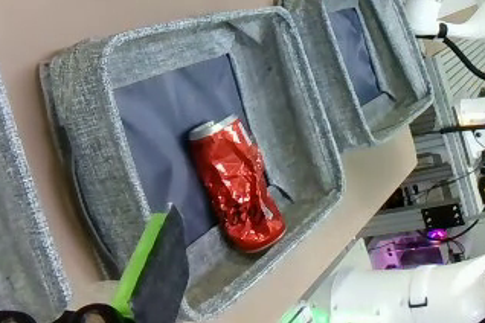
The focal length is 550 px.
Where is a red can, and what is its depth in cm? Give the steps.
Location: (231, 165)
Opposite edges: (211, 122), (266, 247)
Size in the image = √((266 - 211)² + (247 - 122)²) = 137 px
Actual size ≈ 13.0 cm
Depth = focal length · actual size / size in the image = 550 · 13.0 / 137 = 52.2 cm
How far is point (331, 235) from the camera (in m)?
0.712
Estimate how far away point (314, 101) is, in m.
0.602
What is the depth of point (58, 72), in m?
0.379
